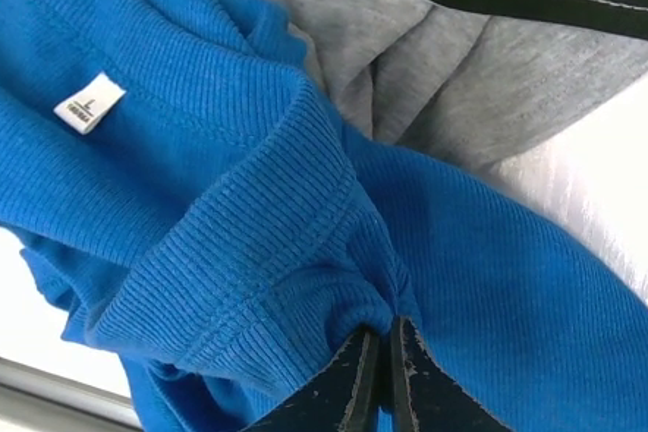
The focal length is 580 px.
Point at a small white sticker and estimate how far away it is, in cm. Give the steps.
Pixel: (85, 109)
Edges: (69, 124), (109, 79)
Size in pixels = √((109 − 69)² + (124 − 79)²) = 60 px
Physical size ≈ 1.5 cm
Distance = focal length × physical size ÷ size in pixels = 580 × 1.5 ÷ 60 = 14.5 cm
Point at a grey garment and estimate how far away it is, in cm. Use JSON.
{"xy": [461, 87], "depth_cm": 18.1}
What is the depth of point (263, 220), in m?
0.124
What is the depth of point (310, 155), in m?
0.129
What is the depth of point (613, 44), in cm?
16.6
